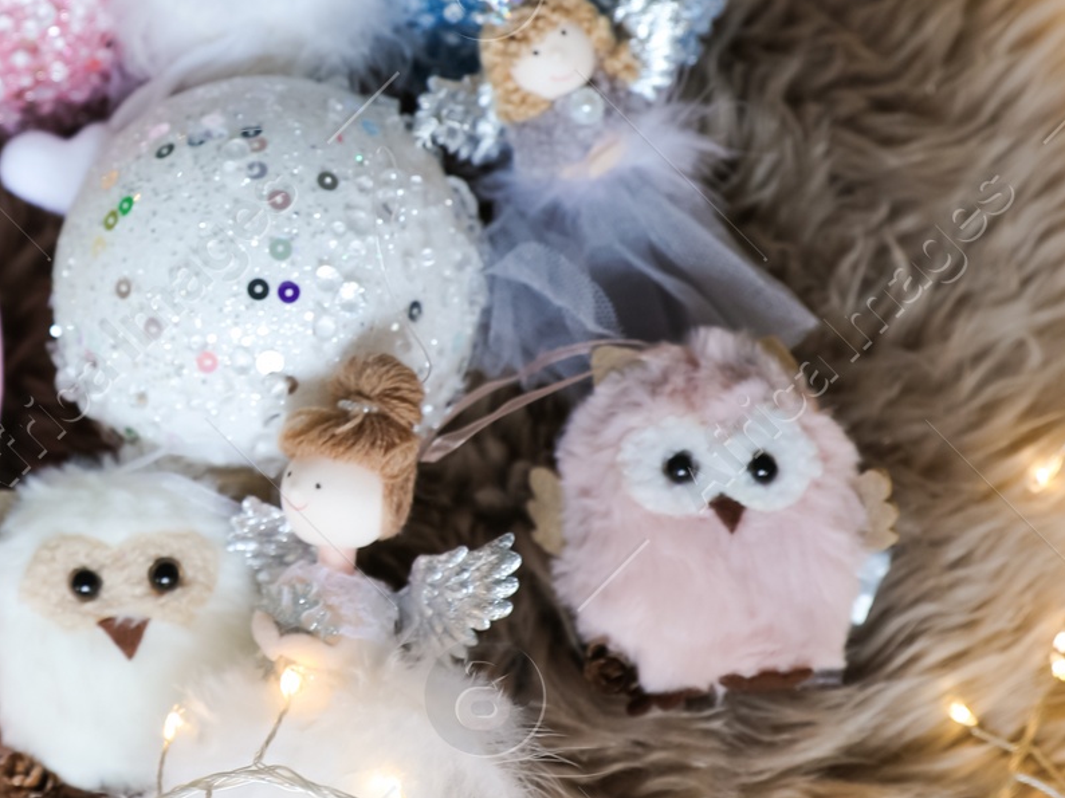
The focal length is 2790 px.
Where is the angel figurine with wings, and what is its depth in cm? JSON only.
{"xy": [358, 746], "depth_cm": 49.1}
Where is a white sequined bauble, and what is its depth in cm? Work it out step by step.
Position in the image: (259, 263)
Edge pixels: (52, 331), (471, 196)
Size in pixels = √((471 - 52)² + (331 - 196)²) = 440 px
Real size ≈ 8.1 cm
Distance from the camera = focal length × real size / size in pixels = 2790 × 8.1 / 440 = 51.4 cm
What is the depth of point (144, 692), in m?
0.509
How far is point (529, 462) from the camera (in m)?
0.554
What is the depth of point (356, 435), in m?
0.493
